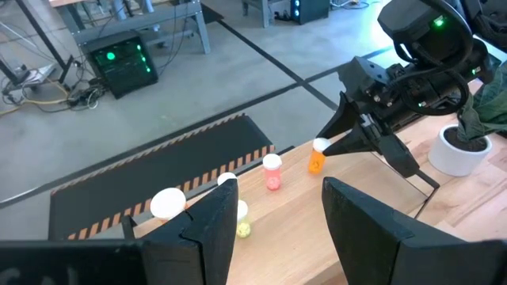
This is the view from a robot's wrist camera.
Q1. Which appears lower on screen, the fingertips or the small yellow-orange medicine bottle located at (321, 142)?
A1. The fingertips

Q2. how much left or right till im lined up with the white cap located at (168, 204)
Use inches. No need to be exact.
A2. Left 5 inches

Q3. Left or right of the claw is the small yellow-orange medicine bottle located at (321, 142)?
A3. Right

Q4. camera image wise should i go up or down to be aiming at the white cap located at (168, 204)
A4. Down

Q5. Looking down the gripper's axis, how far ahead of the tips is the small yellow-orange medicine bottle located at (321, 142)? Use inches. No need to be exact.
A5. 10 inches

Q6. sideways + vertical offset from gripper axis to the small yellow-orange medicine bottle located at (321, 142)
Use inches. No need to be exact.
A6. Right 3 inches, down 3 inches

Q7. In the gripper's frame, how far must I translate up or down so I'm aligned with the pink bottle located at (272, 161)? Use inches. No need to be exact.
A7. Down 4 inches

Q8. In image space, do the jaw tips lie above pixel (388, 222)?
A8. Yes

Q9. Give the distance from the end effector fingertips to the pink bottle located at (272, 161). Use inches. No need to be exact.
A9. 11 inches

